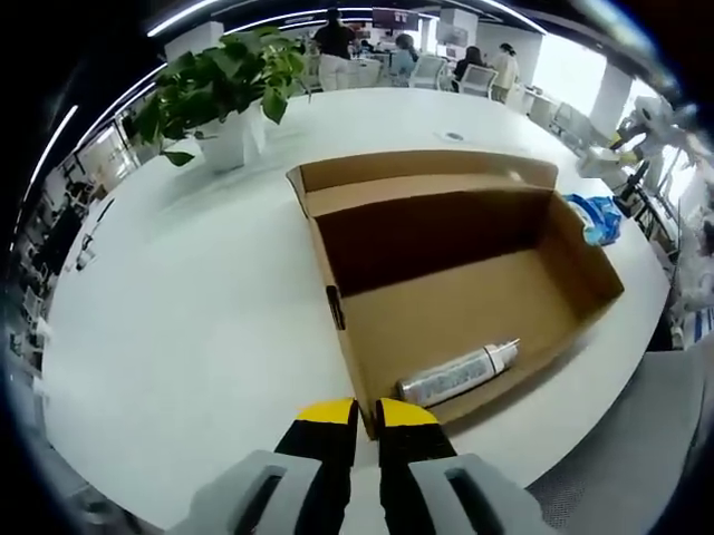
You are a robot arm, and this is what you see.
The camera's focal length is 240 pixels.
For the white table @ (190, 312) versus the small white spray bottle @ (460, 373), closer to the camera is the small white spray bottle.
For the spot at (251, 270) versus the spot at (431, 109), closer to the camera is the spot at (251, 270).
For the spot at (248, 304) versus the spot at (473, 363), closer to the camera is the spot at (473, 363).
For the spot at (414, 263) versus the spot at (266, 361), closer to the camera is the spot at (266, 361).
